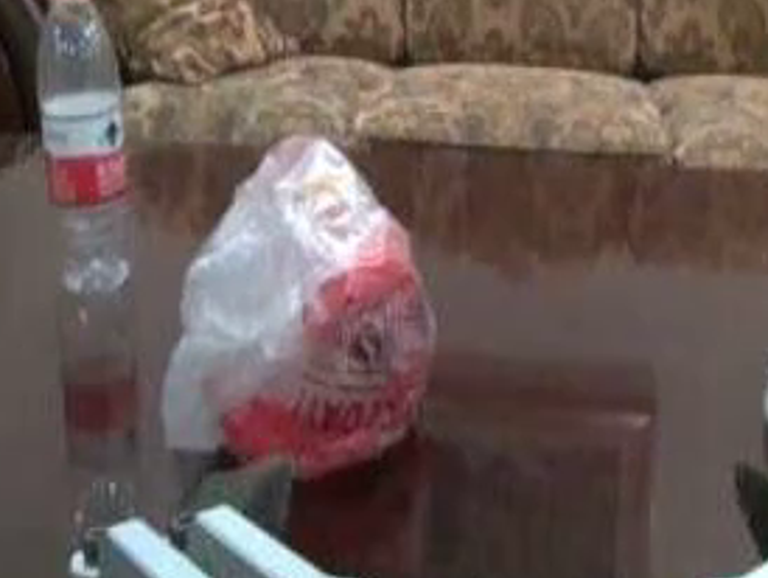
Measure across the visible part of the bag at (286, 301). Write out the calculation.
Actual span ≈ 13.9 cm
Edge pixels: (186, 280), (432, 334)
Apparent span = √((432 − 186)² + (334 − 280)²) = 252 px
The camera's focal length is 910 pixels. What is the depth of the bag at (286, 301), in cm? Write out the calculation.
Depth = focal length × actual span ÷ apparent span = 910 × 13.9 ÷ 252 = 50.2 cm
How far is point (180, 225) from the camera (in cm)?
90.5
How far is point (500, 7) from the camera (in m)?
2.11
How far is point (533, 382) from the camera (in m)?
0.61
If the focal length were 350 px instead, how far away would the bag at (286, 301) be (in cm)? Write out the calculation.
Depth = focal length × actual span ÷ apparent span = 350 × 13.9 ÷ 252 = 19.3 cm
